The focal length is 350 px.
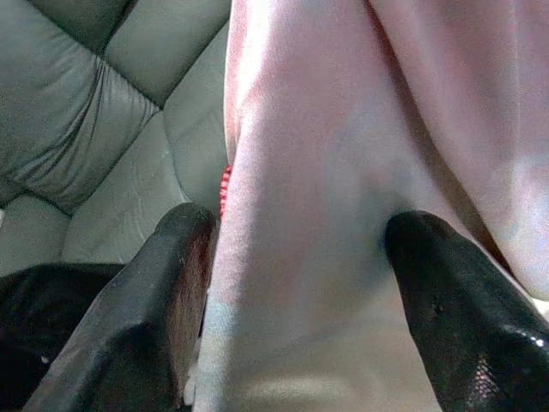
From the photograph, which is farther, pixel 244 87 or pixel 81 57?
pixel 81 57

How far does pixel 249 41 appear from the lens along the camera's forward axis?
0.250 feet

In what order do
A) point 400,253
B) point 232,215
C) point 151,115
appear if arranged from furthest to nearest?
1. point 151,115
2. point 400,253
3. point 232,215

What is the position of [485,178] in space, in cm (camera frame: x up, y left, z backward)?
(0.7, -5.8, -9.7)

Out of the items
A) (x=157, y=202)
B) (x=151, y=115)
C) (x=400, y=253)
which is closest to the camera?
(x=400, y=253)

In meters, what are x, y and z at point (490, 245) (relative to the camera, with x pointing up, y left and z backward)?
(-0.013, -0.068, -0.110)

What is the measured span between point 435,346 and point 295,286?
3.2cm

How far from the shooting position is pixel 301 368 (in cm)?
8.8

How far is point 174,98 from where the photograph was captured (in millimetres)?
980

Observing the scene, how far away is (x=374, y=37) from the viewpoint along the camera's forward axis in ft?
0.26

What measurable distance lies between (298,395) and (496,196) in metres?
0.08

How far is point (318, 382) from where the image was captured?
92 millimetres

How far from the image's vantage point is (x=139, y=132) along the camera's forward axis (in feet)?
3.38

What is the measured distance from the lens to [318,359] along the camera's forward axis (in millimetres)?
94

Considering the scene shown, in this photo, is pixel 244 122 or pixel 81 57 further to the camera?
pixel 81 57

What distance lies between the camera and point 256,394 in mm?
81

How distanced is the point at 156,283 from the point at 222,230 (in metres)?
0.02

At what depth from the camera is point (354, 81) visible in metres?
0.08

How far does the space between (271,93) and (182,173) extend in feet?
2.42

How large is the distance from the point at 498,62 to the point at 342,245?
6.0 centimetres

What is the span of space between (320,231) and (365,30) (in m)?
0.05

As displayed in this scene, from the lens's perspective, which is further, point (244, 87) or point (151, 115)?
point (151, 115)

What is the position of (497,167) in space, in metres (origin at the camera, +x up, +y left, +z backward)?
(0.010, -0.060, -0.094)
